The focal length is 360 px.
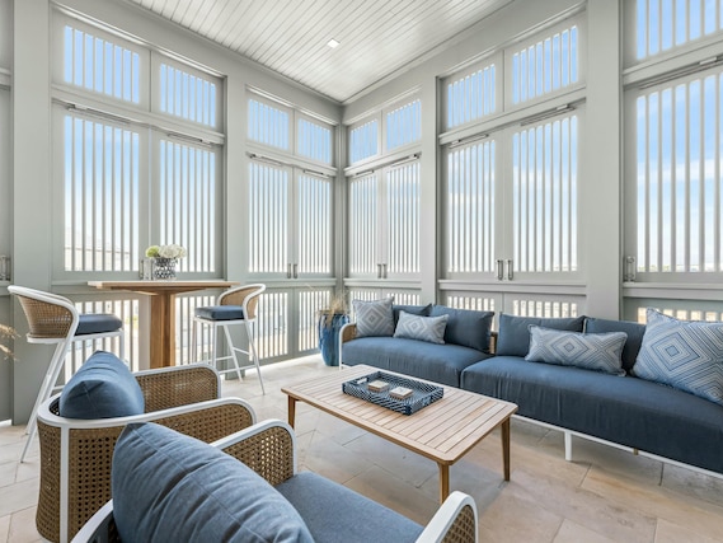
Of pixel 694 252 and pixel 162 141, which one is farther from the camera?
pixel 162 141

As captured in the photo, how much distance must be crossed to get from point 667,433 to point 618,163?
1.97 meters

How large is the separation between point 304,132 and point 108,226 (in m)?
2.66

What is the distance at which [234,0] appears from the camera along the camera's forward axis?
3.15 m

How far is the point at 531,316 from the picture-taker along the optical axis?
3.31m

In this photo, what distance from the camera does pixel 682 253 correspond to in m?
2.58

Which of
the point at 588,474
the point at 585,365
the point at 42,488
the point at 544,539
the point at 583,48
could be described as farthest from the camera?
the point at 583,48

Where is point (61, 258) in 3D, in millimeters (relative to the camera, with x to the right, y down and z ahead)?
(-2558, -108, 3043)

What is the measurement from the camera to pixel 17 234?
276 cm

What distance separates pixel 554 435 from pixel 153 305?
10.7ft

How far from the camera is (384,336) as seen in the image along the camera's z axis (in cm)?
375

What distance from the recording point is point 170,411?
134cm

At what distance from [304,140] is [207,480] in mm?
4752

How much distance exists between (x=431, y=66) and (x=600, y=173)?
7.35ft

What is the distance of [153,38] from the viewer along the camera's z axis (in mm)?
3425

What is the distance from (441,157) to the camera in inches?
161

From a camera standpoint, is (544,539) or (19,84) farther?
(19,84)

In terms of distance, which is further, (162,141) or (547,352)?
(162,141)

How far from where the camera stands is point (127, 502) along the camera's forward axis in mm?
726

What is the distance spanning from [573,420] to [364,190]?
3.73 m

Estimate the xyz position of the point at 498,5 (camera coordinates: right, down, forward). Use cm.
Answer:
(127, -246, 330)

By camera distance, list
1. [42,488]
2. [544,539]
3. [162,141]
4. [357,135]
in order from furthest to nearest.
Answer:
[357,135] → [162,141] → [544,539] → [42,488]

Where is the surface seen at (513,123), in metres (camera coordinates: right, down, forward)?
(1.48, -1.43, 3.46)
